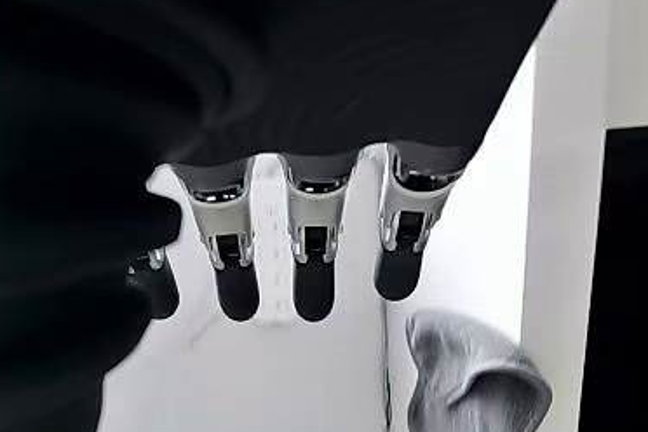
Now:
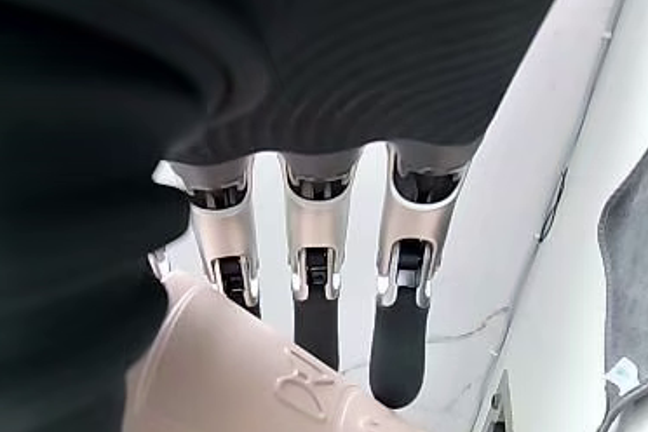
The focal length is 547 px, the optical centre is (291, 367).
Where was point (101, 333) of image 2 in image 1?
on the gripper
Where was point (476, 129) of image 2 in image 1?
on the gripper
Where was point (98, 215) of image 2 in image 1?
on the gripper
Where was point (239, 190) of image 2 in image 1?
on the gripper
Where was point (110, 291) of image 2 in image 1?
on the gripper
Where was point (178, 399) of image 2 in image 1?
out of view
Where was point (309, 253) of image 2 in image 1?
on the gripper
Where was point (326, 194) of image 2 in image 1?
on the gripper
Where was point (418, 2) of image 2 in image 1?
on the gripper
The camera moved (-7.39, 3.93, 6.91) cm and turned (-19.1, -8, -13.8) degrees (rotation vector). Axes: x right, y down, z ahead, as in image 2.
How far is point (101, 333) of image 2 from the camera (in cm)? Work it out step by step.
In image 1: it moves with the camera, so can't triangulate
Estimated depth ~ 6.1 cm
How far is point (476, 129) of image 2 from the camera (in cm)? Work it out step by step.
In image 1: it moves with the camera, so can't triangulate
Estimated depth ~ 9.1 cm
